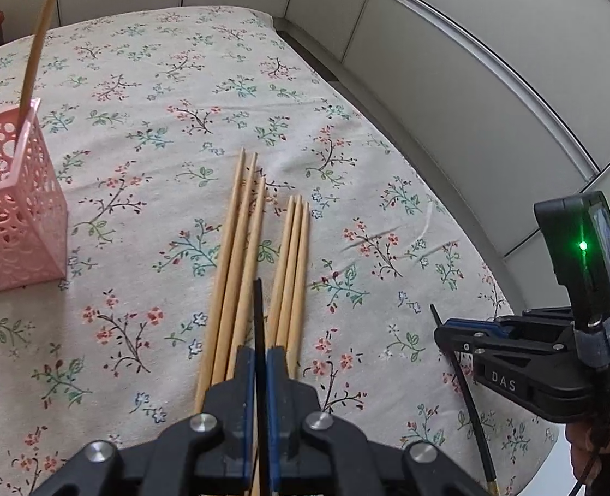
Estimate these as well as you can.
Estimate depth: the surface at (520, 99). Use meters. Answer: Approximately 0.528 m.
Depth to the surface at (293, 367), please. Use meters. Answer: It's 0.198 m away.
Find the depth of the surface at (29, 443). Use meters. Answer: It's about 0.121 m away.
